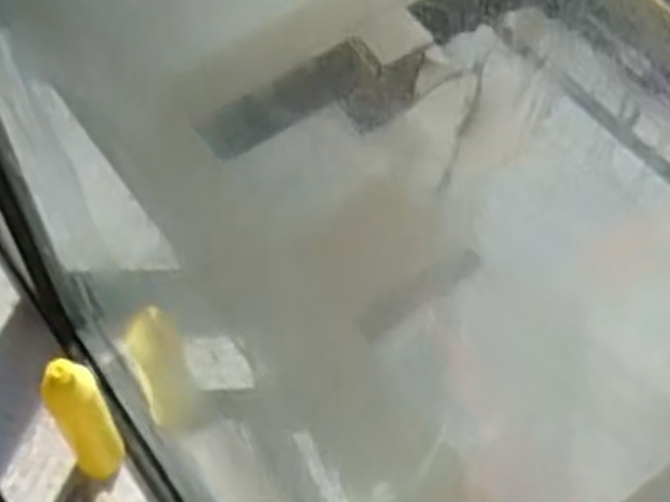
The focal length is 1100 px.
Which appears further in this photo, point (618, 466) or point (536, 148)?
point (618, 466)

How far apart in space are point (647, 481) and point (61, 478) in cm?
73.8

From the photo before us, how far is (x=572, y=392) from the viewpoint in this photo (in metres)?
1.382

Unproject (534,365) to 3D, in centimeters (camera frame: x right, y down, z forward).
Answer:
(24.3, 13.9, 137.1)

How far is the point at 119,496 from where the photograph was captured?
132.1cm

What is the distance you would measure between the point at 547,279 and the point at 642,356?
0.160 meters

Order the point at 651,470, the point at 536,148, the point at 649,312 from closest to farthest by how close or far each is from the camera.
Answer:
the point at 536,148, the point at 649,312, the point at 651,470

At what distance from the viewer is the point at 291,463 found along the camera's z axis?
1503mm

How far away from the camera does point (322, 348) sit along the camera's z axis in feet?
4.663

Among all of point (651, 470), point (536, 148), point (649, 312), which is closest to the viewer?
point (536, 148)

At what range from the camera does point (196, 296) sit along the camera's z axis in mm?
1442

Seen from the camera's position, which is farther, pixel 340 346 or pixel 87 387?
pixel 340 346

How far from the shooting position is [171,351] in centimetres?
145.6

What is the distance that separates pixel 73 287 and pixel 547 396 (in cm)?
60.6

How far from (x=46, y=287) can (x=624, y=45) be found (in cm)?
78.4

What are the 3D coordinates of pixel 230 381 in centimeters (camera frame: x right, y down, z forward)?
(-13.9, 17.3, 146.0)

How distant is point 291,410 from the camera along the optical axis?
4.825 feet

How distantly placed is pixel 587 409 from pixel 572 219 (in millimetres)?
310

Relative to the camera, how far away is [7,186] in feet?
3.858

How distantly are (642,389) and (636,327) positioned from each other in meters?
0.110

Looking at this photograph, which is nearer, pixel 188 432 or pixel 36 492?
pixel 36 492

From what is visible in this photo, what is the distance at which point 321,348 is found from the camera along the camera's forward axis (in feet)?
4.663

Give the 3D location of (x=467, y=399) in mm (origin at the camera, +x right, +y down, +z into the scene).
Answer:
(167, 188, 1420)
